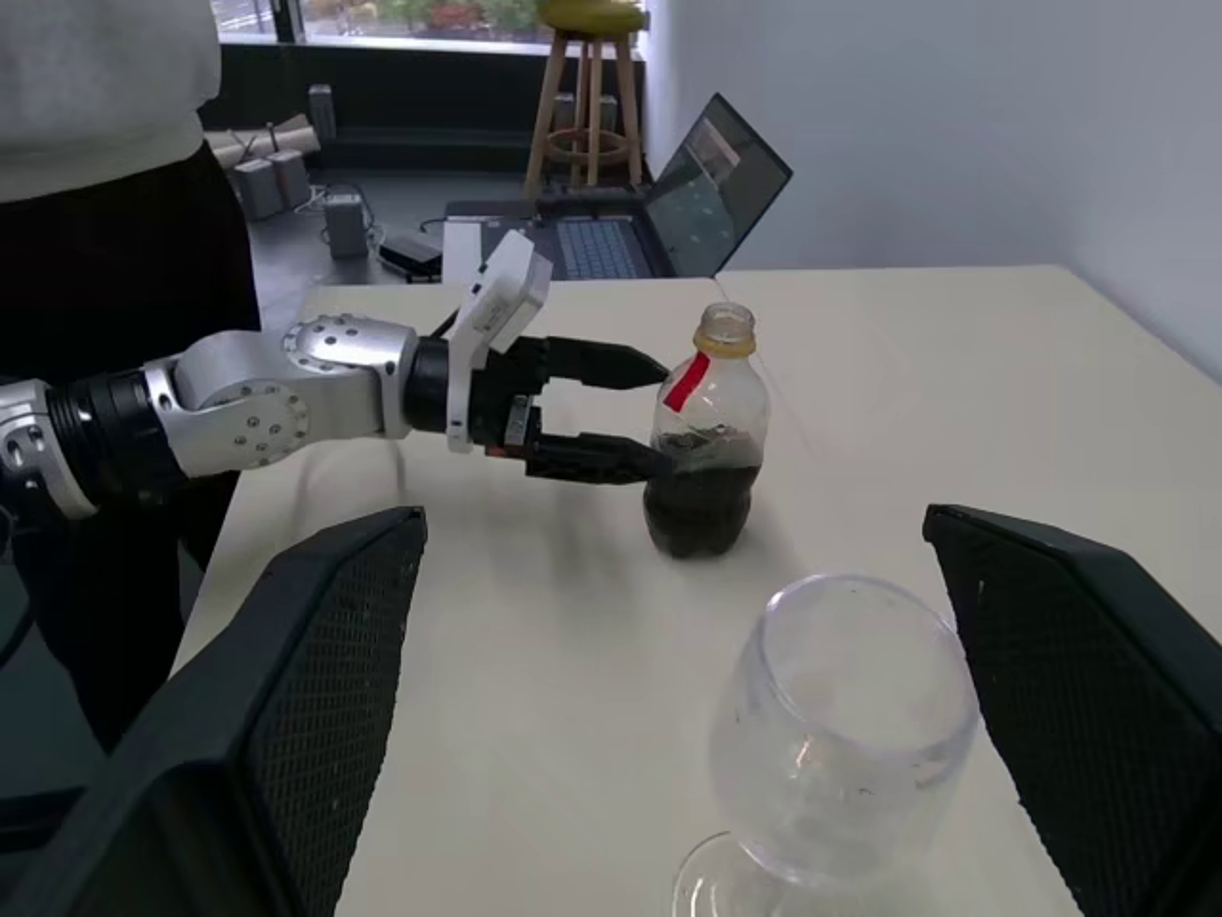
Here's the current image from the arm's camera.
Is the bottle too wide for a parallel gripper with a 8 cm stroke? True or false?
False
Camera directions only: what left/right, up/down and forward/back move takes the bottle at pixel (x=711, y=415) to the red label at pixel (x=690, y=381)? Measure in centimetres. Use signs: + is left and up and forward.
(1.1, 1.8, -0.1)
